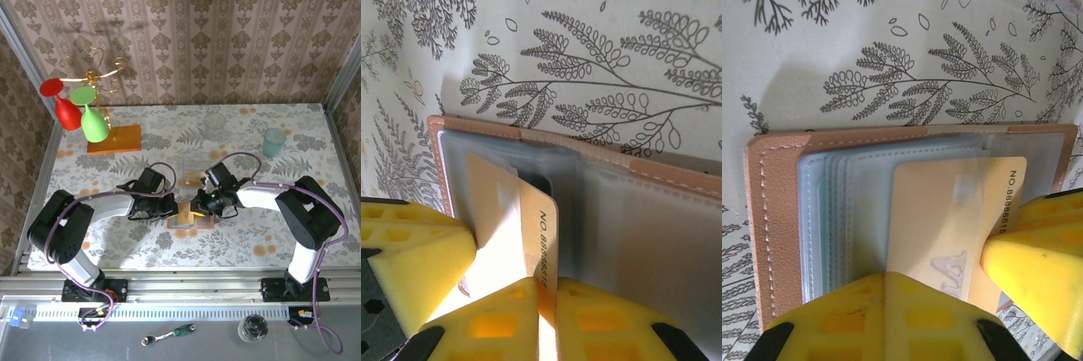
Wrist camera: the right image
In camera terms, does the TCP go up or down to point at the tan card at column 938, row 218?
up
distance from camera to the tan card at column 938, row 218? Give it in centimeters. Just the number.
10.0
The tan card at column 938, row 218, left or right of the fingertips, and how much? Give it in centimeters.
right by 1.8
